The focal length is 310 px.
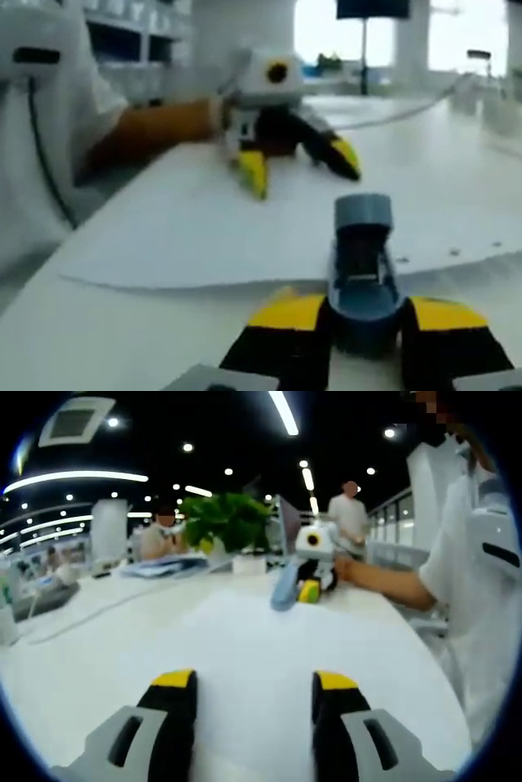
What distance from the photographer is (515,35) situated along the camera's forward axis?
3.311 meters

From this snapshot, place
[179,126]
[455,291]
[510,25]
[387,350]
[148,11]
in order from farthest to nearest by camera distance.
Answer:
[510,25]
[148,11]
[179,126]
[455,291]
[387,350]

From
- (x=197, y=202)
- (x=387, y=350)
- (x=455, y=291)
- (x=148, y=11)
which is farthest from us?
(x=148, y=11)

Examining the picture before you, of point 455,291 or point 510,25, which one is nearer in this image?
point 455,291

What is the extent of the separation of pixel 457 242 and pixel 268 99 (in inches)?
9.56

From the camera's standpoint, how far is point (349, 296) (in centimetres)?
11.1

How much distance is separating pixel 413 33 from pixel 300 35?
1.684 metres

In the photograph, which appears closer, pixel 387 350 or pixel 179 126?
pixel 387 350

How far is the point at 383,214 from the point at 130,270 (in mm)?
147

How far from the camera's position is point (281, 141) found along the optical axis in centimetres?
36.6

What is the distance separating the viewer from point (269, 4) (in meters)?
4.015

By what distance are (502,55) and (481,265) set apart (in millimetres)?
5397

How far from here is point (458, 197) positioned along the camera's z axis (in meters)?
0.226

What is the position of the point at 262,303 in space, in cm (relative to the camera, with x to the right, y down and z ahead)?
(-0.2, 5.1, 14.6)

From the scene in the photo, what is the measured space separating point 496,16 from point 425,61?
1584 millimetres

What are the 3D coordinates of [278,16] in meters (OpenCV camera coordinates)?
(0.119, -2.548, 4.059)

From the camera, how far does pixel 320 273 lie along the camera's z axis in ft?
0.535

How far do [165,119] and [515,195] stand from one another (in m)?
0.469

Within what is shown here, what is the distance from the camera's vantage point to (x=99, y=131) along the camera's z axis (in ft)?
1.405

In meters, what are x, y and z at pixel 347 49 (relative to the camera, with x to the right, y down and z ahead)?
(1.166, -2.081, 4.022)

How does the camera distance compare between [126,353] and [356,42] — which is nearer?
[126,353]

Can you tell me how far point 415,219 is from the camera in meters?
0.204

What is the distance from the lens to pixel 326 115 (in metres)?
0.675
